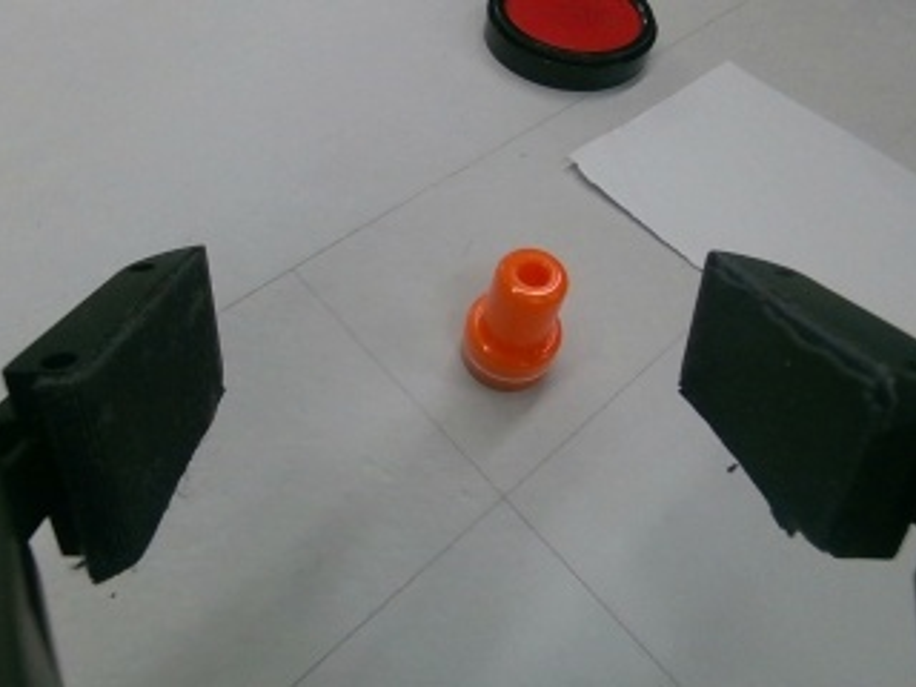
the knob @ (519,319) measured width: 2 cm
viewer distance to the knob @ (519,319): 15 cm
